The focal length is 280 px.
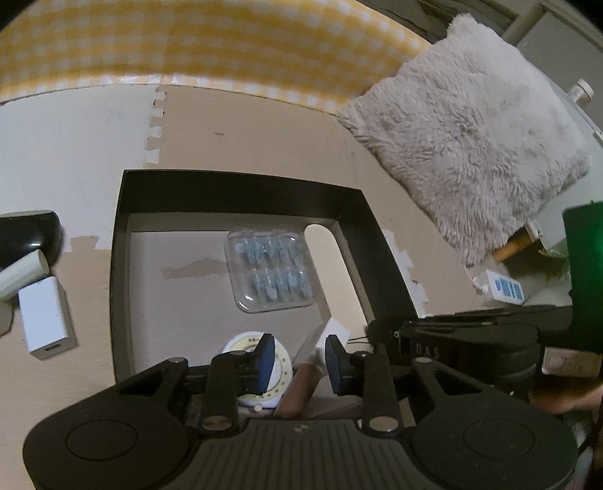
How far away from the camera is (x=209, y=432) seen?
0.053 m

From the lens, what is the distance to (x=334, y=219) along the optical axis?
0.281 metres

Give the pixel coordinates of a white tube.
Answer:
(21, 273)

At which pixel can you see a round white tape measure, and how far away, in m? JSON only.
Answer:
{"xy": [284, 371], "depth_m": 0.181}

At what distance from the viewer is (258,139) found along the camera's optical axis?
14.01 inches

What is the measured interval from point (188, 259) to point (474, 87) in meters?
0.462

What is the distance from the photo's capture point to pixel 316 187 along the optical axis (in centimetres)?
23.7

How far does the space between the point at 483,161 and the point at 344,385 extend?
40.2cm

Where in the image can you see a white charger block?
[45, 319]

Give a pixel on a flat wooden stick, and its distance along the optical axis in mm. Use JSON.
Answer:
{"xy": [320, 241], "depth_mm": 270}

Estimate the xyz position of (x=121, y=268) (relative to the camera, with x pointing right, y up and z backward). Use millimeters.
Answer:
(-115, -12, -154)

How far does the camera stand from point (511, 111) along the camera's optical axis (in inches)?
12.07

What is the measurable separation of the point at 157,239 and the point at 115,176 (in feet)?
0.312

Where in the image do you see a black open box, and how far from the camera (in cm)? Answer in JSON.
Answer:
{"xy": [240, 176], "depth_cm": 20.3}

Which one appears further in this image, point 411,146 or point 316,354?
point 411,146

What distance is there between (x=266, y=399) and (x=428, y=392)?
12.8cm

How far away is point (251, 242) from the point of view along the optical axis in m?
0.237

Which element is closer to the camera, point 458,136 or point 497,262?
point 458,136

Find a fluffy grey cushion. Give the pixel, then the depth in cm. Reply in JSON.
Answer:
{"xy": [475, 147], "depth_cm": 35.0}

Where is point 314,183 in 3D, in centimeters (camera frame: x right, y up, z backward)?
(1.1, 5.2, -23.2)

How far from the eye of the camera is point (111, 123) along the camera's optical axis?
0.268m

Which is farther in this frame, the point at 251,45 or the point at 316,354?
the point at 251,45

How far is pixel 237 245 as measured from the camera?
241 mm
